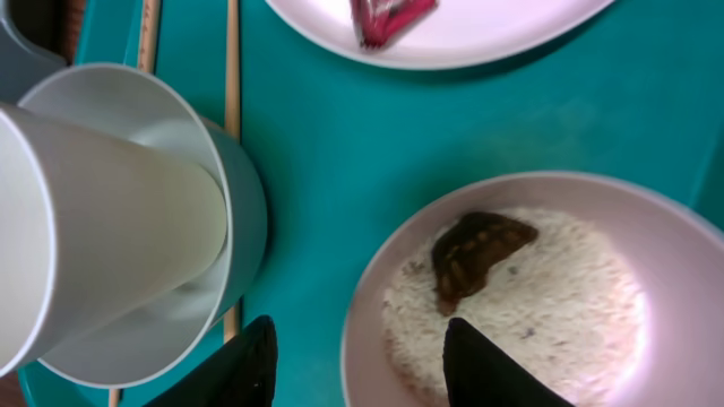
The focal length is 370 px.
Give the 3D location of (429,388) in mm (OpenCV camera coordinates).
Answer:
(29, 77, 151)

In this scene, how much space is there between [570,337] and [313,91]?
0.146 m

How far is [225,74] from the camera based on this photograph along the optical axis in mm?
180

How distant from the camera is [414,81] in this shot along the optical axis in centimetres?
15.8

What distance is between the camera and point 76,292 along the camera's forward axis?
90mm

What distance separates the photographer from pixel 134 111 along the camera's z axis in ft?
0.542

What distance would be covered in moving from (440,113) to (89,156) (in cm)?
12.5

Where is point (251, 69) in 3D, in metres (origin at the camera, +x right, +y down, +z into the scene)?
(-0.052, -0.064, 0.177)

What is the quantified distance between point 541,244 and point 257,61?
149mm

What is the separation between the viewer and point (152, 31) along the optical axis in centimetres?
18.8

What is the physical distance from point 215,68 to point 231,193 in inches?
3.57

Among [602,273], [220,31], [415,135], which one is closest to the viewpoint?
[602,273]

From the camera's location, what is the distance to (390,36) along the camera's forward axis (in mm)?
153

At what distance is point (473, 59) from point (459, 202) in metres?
0.057

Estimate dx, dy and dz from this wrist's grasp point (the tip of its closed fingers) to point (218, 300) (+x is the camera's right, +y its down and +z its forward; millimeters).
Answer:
(-48, -1, 31)

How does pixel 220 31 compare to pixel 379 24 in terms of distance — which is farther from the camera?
pixel 220 31

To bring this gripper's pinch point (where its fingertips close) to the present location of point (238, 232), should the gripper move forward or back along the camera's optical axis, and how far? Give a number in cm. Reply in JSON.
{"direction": "forward", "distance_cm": 3.6}

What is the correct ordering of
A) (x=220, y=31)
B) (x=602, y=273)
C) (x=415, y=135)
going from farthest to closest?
(x=220, y=31)
(x=415, y=135)
(x=602, y=273)

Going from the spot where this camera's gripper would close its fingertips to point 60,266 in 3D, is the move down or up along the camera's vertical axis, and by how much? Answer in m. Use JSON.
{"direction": "up", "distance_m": 0.020}

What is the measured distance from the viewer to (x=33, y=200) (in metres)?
0.084

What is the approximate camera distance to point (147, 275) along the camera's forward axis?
116 millimetres

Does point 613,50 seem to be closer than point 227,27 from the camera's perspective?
Yes

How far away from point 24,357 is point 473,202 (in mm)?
137

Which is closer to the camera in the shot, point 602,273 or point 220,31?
point 602,273

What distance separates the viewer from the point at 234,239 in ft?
0.416

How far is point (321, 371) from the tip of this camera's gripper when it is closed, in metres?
0.089

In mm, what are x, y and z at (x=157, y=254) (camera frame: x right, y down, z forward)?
(-65, 17, 118)
